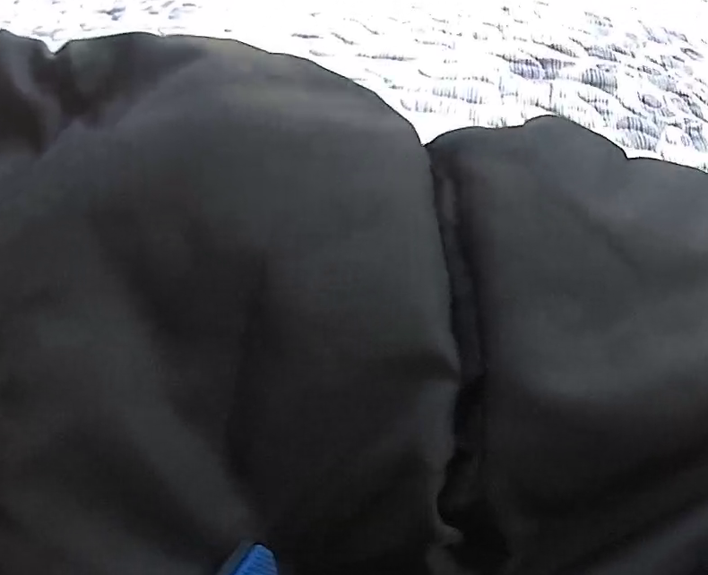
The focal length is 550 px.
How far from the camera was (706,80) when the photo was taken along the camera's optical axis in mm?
290

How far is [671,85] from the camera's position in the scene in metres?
0.280

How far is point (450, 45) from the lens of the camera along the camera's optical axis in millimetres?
294

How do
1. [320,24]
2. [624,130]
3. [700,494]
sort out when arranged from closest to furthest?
1. [700,494]
2. [624,130]
3. [320,24]

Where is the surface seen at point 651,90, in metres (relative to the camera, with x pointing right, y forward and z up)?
(0.164, 0.274, 0.123)

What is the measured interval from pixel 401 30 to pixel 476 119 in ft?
0.325

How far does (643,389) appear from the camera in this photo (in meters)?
0.103

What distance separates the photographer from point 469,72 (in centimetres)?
27.5

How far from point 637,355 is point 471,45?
0.243 meters

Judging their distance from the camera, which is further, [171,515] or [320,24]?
[320,24]

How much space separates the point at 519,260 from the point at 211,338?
0.074m

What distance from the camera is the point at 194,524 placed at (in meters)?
0.114

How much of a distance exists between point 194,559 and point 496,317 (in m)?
0.090

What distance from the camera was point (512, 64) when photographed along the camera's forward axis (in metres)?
0.282

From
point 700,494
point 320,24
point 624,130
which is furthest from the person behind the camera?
point 320,24

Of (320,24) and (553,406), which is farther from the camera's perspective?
(320,24)

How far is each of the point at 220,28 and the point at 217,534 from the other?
30.2 centimetres

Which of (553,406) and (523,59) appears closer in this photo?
(553,406)

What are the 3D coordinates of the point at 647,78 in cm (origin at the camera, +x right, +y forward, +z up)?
(16.6, 28.3, 13.5)

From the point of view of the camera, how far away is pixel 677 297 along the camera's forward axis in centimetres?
11.5

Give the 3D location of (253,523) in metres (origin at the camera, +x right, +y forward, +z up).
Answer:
(-0.026, 0.120, -0.053)

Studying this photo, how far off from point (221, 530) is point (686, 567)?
4.24 inches

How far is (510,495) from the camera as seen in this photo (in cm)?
11.2
